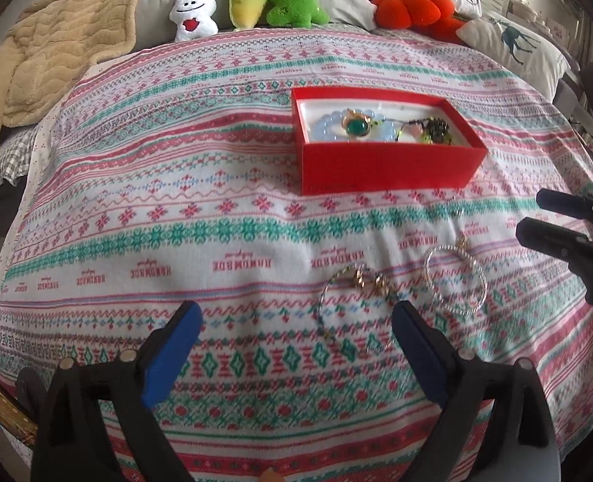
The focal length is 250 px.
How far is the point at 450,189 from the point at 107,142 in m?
0.425

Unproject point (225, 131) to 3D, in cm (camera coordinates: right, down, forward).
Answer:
(-7.5, -11.6, 23.4)

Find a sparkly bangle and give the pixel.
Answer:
[456, 279]

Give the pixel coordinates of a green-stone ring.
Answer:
(356, 127)

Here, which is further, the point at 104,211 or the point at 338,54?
the point at 338,54

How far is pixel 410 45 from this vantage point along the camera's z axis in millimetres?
362

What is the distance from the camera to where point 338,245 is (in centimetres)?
18.1

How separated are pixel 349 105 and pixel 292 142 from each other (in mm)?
71

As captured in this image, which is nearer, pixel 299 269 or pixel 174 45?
pixel 299 269

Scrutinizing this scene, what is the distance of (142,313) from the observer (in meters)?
0.144

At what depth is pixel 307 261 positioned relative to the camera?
0.175 meters

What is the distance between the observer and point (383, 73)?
0.321 m

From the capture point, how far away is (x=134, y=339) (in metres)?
0.133

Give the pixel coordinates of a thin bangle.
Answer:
(329, 300)

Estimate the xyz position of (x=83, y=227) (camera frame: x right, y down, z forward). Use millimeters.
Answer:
(-194, -11, 162)

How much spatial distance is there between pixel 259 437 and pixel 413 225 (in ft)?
0.611

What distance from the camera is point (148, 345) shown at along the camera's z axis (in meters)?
0.073

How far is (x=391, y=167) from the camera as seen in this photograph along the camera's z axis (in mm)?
183

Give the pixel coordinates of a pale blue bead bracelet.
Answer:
(326, 127)

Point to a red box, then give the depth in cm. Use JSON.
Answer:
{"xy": [390, 167], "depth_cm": 18.2}

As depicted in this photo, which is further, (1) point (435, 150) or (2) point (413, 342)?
(1) point (435, 150)

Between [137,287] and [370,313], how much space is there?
0.167 metres
